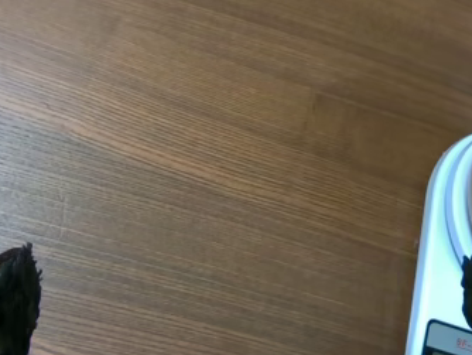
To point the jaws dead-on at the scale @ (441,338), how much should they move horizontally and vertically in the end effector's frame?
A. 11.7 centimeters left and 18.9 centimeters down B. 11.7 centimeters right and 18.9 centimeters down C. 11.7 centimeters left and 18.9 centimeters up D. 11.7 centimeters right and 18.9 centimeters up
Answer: B
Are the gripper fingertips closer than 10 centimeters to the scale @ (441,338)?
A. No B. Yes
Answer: A
